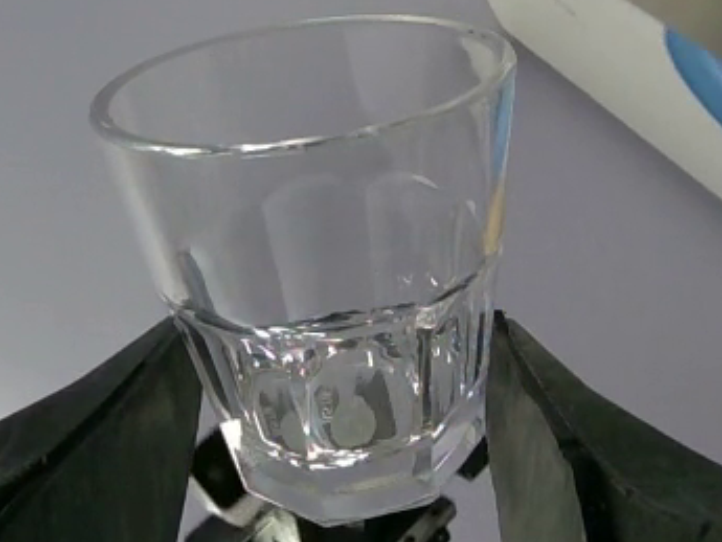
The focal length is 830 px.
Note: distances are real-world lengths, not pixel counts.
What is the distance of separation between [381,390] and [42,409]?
49 mm

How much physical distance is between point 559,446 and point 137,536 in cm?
5.7

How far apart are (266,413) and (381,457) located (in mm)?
20

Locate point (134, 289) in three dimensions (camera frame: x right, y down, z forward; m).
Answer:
(-0.245, 0.020, 0.897)

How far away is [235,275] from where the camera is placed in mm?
113

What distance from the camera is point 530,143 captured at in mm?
1018

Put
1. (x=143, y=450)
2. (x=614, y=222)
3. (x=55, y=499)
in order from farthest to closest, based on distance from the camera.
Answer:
(x=614, y=222) > (x=143, y=450) > (x=55, y=499)

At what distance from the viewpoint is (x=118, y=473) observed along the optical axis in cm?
10.1

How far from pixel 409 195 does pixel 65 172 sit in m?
0.664

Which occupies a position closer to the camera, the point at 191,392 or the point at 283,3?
the point at 191,392

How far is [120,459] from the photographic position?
0.332 ft

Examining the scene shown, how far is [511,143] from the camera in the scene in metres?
1.027

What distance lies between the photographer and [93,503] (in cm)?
9.2

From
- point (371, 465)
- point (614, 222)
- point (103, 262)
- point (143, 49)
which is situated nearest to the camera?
point (371, 465)

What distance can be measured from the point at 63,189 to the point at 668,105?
543mm

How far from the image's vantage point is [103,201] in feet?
2.531

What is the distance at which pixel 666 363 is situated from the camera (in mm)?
900

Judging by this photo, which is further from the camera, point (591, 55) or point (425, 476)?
point (591, 55)

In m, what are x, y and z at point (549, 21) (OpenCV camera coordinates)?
(0.187, -0.247, 0.801)

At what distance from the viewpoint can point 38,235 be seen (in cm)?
75.0

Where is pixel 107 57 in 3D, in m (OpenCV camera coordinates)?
(-0.205, -0.173, 0.658)

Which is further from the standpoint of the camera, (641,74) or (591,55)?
(591,55)

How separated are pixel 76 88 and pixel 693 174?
628mm
